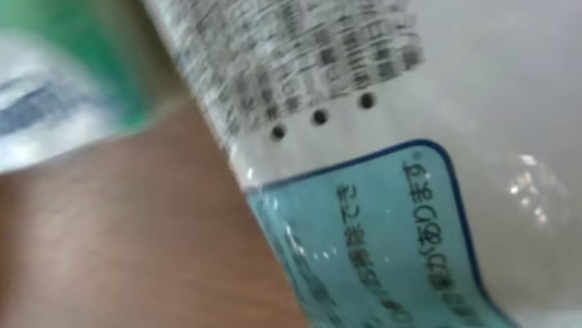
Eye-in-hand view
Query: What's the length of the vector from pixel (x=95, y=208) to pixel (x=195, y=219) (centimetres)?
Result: I get 3.1 centimetres.
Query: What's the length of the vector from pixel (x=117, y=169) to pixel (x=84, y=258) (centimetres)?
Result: I get 3.4 centimetres.
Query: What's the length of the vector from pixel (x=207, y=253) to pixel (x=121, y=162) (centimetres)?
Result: I get 3.3 centimetres.
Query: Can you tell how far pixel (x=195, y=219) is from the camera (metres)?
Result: Estimated at 0.124 metres.
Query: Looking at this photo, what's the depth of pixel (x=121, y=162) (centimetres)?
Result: It's about 12.3 centimetres away.
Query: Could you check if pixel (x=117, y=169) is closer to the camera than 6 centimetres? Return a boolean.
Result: False
